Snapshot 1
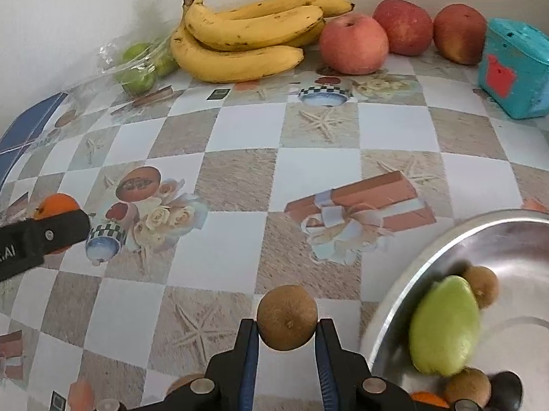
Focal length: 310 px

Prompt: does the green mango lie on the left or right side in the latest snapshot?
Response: Right.

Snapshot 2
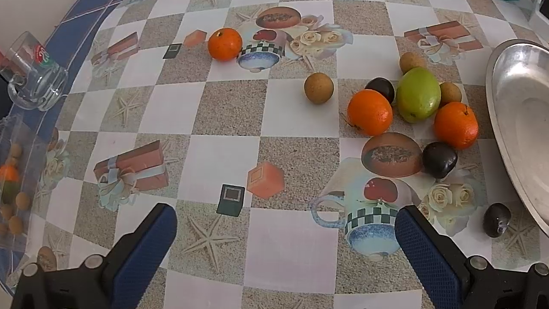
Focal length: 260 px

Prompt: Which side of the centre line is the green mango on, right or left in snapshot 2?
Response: Right.

